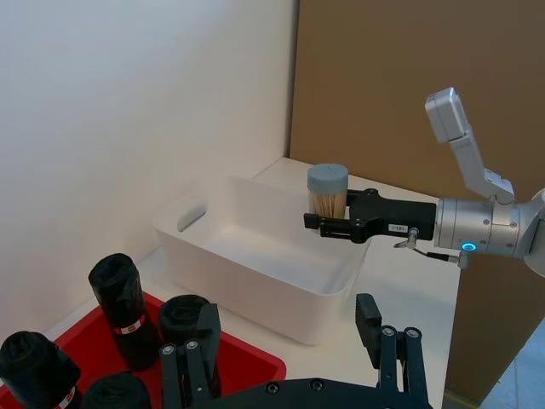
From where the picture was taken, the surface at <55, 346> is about 28.5 cm away.
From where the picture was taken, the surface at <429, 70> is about 70.1 cm away.
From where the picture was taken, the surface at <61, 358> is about 28.2 cm away.
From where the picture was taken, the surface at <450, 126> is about 32.5 cm away.
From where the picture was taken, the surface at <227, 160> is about 73.7 cm away.
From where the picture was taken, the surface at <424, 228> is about 37.5 cm away.
